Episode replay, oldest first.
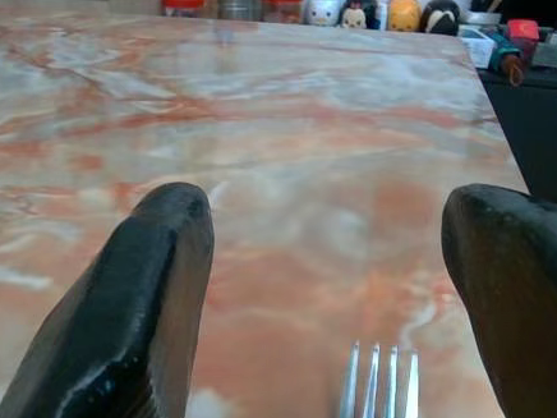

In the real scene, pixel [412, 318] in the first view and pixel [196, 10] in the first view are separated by 121.8cm, point to point.
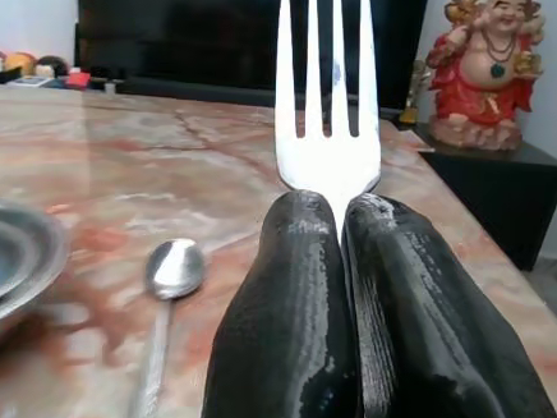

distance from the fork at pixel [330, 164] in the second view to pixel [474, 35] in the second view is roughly 149.0cm
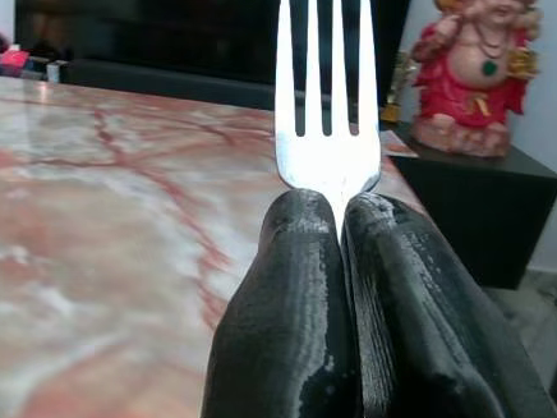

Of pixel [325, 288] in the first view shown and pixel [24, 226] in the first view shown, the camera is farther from pixel [24, 226] in the first view shown.
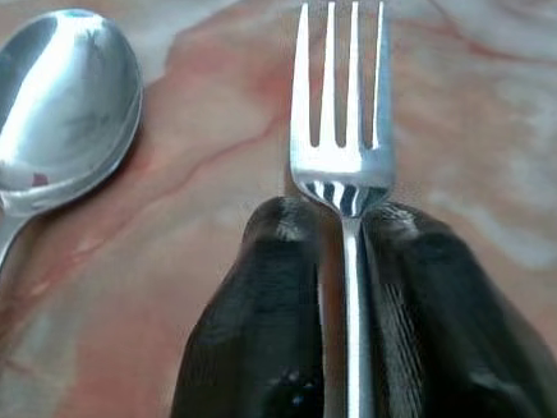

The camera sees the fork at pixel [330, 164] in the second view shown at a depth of 11.7cm.
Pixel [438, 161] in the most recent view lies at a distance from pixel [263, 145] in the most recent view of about 4.3cm.
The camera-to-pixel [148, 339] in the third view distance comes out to 26.1cm.
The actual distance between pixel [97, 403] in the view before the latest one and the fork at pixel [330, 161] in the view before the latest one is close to 16.3cm.
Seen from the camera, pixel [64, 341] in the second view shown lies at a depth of 27.2cm.
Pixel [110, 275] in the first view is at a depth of 6.3cm.
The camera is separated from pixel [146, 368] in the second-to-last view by 24.0cm.
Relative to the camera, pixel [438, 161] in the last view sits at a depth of 12.9cm.
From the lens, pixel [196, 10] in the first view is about 127.1cm away.
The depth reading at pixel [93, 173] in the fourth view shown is 11.3cm.
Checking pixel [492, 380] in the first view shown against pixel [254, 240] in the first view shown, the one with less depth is pixel [492, 380] in the first view shown.
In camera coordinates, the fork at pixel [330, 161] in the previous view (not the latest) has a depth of 11.8cm.
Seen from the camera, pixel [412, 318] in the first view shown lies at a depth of 19.8cm.
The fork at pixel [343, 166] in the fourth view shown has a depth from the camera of 12.9cm.
